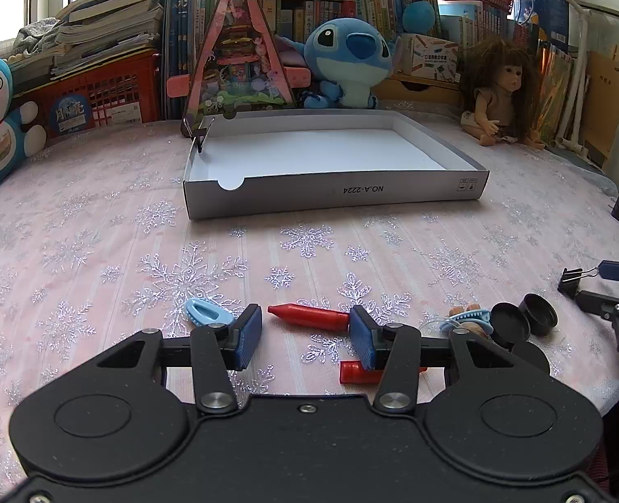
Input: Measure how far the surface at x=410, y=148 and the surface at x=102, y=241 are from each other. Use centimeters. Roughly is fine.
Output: 39 cm.
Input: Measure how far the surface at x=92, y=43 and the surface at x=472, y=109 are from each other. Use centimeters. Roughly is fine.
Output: 74 cm.
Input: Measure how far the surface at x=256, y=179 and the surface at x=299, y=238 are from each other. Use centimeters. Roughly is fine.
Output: 6 cm.
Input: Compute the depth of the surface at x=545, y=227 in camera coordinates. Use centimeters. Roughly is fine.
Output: 27 cm.
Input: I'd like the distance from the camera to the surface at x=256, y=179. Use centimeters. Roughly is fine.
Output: 22 cm.
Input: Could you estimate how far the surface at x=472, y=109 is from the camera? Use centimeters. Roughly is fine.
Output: 52 cm.
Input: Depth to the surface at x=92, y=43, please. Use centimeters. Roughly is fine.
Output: 32 cm.
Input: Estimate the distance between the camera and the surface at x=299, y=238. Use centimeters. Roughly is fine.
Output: 23 cm.
